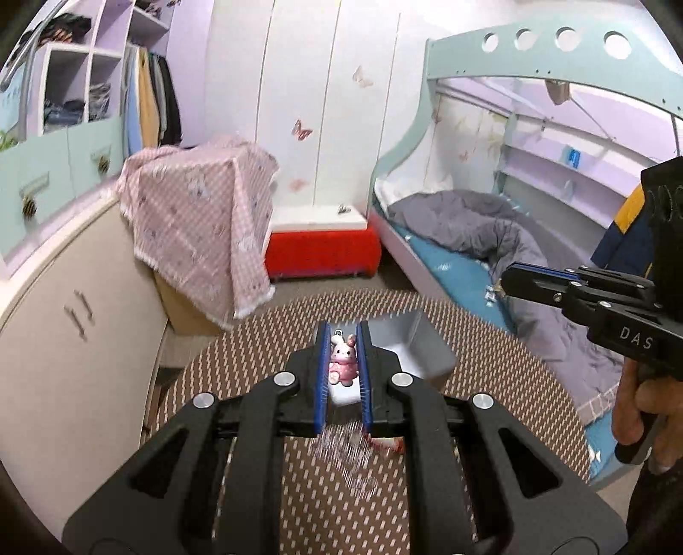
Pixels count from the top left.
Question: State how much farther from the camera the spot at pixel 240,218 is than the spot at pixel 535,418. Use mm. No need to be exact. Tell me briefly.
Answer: The spot at pixel 240,218 sits 614mm further back.

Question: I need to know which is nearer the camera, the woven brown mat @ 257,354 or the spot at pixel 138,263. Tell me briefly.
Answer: It's the woven brown mat @ 257,354.

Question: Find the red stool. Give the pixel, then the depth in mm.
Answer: 322,251, 1503mm

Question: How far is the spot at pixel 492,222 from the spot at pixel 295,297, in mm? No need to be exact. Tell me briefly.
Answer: Somewhere around 1117mm.

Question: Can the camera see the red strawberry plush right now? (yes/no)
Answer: No

